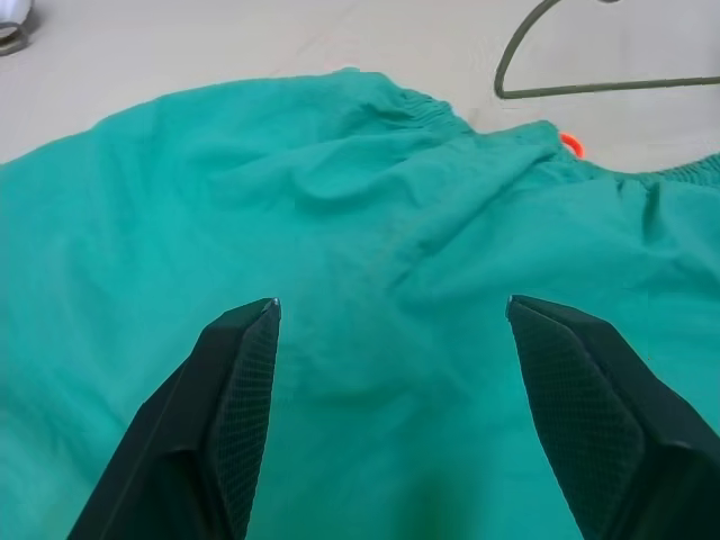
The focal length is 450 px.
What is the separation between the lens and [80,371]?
172mm

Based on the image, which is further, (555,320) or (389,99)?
(389,99)

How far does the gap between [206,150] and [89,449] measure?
156 millimetres

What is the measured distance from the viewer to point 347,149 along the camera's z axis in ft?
0.763

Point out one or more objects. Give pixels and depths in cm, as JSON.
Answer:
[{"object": "shorts", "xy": [371, 203], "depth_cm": 21.0}]

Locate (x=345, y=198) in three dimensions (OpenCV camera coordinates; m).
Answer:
(-0.007, -0.035, 0.211)

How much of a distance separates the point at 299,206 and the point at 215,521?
6.64 inches

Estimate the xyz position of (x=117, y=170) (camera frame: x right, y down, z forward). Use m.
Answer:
(-0.133, -0.056, 0.240)

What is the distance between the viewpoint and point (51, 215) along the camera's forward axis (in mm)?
224

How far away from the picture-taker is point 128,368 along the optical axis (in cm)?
17.1

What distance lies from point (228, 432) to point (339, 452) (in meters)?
0.095

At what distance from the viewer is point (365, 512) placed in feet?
0.474

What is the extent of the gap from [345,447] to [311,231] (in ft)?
0.328

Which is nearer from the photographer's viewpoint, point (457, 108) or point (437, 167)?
point (437, 167)

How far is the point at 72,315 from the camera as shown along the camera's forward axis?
19.0 cm

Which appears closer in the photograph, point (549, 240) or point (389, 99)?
point (549, 240)

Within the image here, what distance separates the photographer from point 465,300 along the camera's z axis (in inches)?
7.36

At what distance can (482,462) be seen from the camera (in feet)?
0.506
